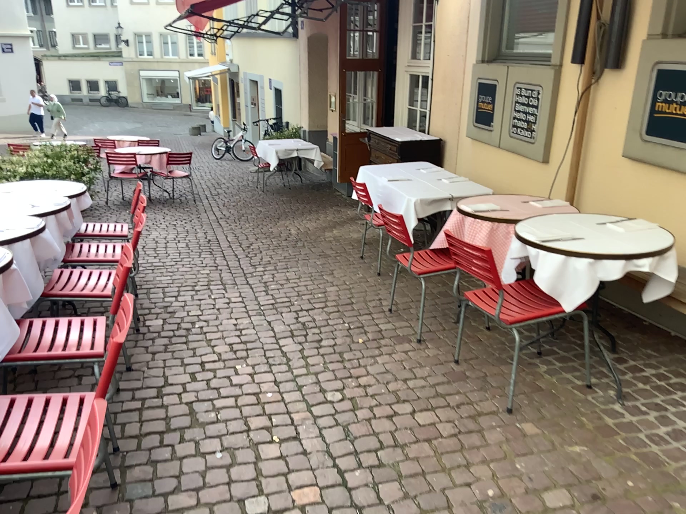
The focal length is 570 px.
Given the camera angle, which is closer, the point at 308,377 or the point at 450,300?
the point at 308,377

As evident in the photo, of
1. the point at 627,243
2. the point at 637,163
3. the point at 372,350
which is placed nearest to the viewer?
the point at 627,243

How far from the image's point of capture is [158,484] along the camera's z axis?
2.10 metres

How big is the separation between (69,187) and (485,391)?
3212 mm

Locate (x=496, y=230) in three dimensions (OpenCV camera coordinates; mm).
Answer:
(834, -142, 3000)

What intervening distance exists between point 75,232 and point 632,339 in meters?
3.66

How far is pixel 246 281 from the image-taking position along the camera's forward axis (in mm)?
4539

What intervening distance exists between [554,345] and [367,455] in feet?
4.85

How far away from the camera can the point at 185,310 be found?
3.90 m

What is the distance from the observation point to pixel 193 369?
9.95 feet

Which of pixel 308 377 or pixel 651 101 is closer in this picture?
pixel 308 377

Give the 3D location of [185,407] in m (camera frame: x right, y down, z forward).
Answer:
(-0.71, 0.70, 2.65)

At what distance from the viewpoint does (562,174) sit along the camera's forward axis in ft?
14.1

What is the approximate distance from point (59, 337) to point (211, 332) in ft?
3.99

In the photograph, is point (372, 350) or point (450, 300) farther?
point (450, 300)

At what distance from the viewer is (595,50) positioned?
12.6 feet

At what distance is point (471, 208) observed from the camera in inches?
135

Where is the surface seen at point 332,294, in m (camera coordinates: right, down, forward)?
(-0.04, 0.27, 4.21)

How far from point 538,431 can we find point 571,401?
322 mm

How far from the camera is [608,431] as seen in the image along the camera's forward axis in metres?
2.41

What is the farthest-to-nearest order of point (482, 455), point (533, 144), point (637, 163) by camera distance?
point (533, 144) → point (637, 163) → point (482, 455)

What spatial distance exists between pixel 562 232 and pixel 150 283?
9.97 ft

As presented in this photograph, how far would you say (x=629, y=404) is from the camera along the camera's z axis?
8.55ft
